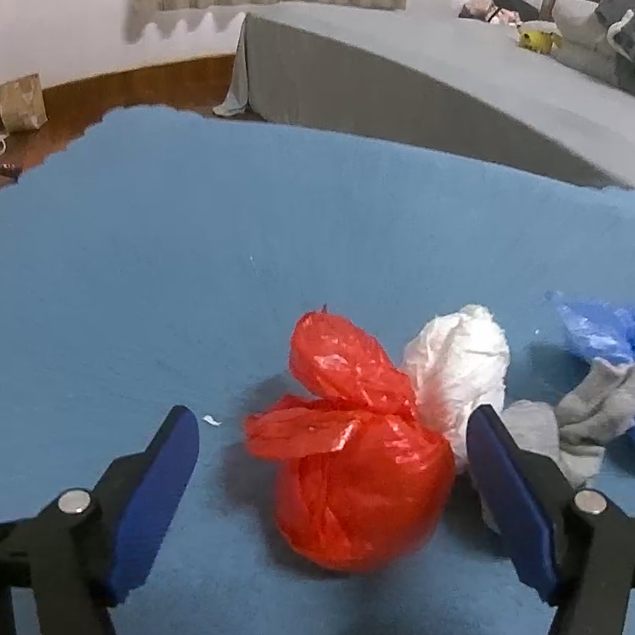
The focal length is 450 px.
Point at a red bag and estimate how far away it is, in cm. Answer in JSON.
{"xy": [364, 479], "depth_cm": 11.5}
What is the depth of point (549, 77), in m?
1.087
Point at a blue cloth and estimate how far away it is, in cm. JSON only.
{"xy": [145, 272], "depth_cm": 22.7}
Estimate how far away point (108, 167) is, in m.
0.319
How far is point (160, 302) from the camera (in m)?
0.212
